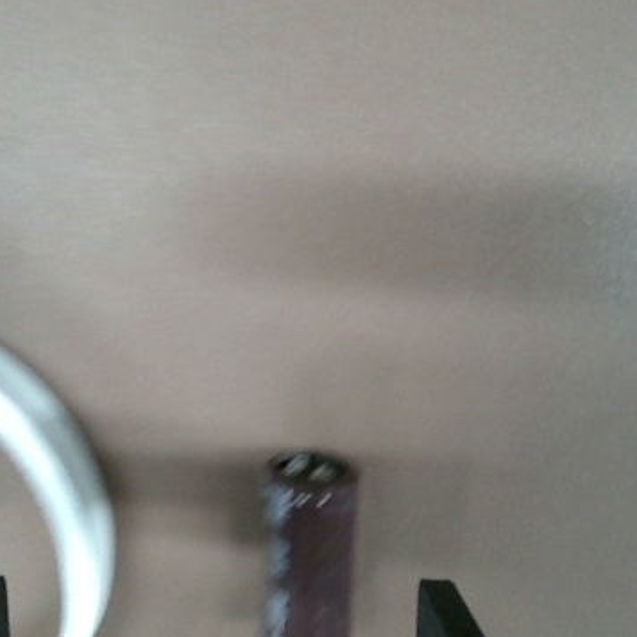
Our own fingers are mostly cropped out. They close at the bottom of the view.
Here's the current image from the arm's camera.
How far is the dark maroon capacitor from my fingertips, in cm? 4.9cm
